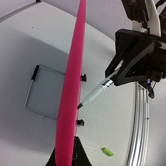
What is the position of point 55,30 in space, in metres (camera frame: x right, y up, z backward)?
(-0.123, 0.245, -0.498)

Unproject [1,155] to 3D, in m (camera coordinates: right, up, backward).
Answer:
(-0.185, -0.175, -0.194)

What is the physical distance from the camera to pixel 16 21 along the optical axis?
1.379 ft

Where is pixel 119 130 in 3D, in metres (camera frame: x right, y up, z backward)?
(0.133, -0.169, -0.386)

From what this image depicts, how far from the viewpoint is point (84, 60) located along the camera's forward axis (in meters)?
0.477

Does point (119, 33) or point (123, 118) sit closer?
point (119, 33)

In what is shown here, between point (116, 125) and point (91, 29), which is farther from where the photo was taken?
point (91, 29)

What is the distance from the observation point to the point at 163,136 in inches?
19.01

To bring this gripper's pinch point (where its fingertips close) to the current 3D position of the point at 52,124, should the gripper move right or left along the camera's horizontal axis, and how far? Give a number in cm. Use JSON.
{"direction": "left", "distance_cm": 6.9}

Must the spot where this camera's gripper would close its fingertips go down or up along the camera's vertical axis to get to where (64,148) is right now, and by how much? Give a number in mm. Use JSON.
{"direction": "up", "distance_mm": 21}

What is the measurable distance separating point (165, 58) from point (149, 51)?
0.035 meters

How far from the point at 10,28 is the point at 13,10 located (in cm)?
18.6

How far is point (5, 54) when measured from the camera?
32.4 centimetres

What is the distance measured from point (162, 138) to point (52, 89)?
1.916 ft

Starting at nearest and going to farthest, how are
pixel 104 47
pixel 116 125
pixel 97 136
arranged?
pixel 97 136
pixel 116 125
pixel 104 47

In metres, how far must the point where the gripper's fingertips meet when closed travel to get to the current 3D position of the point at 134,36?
0.155

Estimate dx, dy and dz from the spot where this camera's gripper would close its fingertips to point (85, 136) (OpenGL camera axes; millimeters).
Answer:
(20, -106, -226)

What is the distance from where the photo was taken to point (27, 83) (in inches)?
12.55

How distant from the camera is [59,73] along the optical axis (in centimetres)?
39.0

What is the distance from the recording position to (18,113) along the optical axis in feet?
0.869

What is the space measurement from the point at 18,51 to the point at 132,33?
356mm

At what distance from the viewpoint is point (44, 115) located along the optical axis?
299mm

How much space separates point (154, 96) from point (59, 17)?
694 millimetres

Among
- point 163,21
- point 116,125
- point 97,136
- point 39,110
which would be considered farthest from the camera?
point 116,125

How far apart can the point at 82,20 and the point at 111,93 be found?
405 mm

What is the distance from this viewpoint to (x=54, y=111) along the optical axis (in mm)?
317

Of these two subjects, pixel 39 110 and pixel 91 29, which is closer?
pixel 39 110
